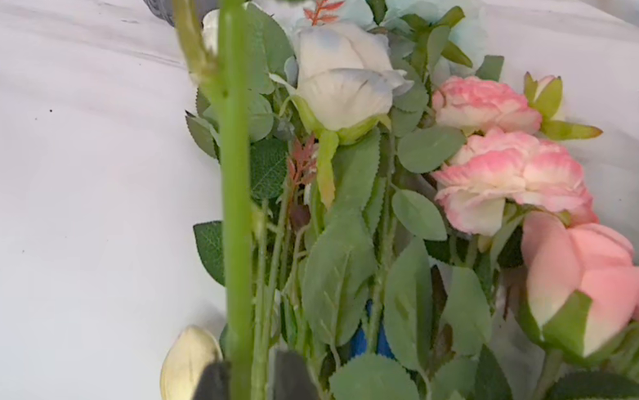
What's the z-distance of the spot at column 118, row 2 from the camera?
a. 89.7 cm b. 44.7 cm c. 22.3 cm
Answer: b. 44.7 cm
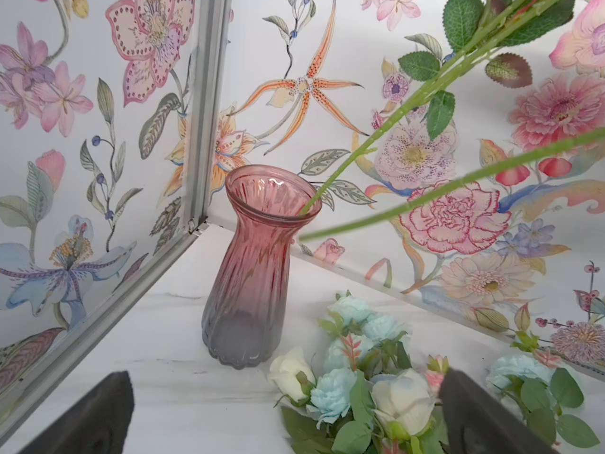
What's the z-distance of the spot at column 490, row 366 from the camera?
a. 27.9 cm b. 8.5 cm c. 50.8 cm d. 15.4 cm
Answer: c. 50.8 cm
